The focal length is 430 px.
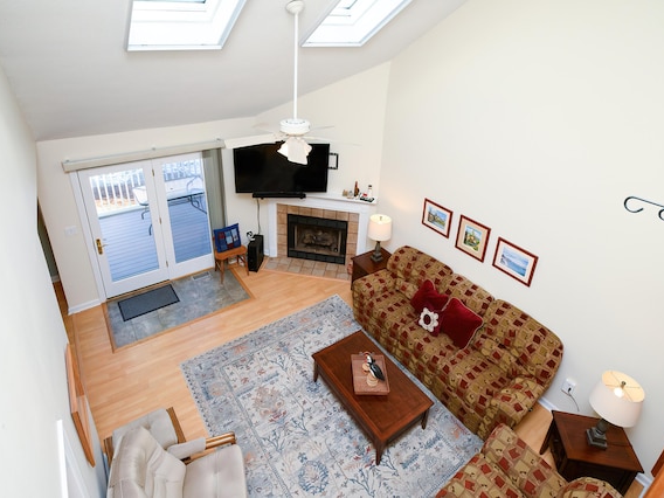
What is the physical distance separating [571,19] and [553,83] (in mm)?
530

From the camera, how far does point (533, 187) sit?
4.36 m

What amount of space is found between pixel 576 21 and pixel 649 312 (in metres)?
2.60

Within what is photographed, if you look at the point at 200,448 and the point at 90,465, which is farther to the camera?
the point at 200,448

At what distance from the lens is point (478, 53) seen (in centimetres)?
454

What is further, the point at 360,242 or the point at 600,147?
the point at 360,242

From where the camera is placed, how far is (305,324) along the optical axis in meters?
5.99

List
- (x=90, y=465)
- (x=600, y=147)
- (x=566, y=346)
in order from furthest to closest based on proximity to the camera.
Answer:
(x=566, y=346)
(x=600, y=147)
(x=90, y=465)

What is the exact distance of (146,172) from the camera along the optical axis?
19.8 ft

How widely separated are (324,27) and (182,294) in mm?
4288

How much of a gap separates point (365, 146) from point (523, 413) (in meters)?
4.03

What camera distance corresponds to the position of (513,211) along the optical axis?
462 centimetres

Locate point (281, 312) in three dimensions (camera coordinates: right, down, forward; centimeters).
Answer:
(-73, 92, 622)

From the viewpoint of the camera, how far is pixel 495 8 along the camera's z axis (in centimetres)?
429

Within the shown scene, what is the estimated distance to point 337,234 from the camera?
7215 millimetres

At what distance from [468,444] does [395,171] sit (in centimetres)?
361

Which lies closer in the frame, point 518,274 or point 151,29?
point 151,29

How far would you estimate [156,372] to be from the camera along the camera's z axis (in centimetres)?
523

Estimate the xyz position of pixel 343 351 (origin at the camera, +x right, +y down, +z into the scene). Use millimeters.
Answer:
(133, 1196, 5014)

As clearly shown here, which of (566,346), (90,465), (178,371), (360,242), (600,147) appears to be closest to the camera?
(90,465)

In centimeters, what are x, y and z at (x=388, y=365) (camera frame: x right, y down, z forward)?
(65, 132, 486)

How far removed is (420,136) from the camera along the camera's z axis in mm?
5537

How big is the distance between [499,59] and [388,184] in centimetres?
237
